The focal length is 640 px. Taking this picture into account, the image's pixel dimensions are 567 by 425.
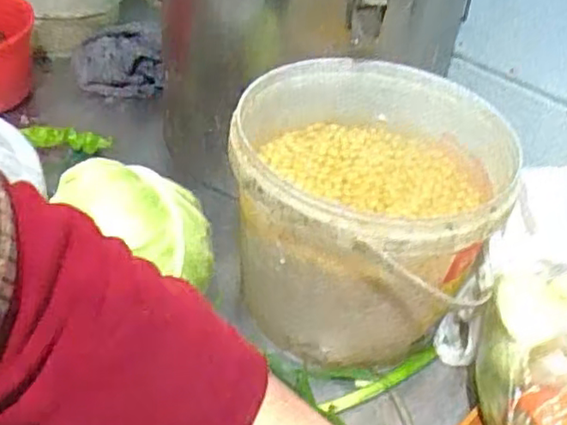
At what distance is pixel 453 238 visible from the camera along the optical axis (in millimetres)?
434

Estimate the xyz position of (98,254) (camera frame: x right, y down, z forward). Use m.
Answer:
(-0.080, 0.018, 0.276)

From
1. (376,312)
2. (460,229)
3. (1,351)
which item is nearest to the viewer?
(1,351)

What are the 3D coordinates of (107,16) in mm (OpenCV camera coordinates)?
(-249, -278, 907)

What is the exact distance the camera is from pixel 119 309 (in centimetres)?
27.0

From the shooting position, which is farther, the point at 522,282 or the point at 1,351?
the point at 522,282

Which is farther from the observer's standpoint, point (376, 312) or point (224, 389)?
point (376, 312)

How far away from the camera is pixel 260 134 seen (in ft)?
1.85

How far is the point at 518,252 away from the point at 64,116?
58.7 cm

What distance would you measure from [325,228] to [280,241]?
53 millimetres

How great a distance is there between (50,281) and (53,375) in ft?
0.13

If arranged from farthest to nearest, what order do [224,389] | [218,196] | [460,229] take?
[218,196], [460,229], [224,389]

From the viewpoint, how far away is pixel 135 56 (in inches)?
33.18

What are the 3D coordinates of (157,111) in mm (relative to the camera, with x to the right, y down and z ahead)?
(-166, -133, 843)

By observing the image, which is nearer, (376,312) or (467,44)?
(376,312)

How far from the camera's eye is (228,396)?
10.84 inches

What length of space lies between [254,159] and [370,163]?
14.0 centimetres

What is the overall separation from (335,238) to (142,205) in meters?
0.16

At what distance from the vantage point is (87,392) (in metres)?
0.26

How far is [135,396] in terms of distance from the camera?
26.5 centimetres

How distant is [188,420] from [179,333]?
0.04 meters

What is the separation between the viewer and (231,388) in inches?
10.91

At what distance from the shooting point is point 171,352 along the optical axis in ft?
0.89
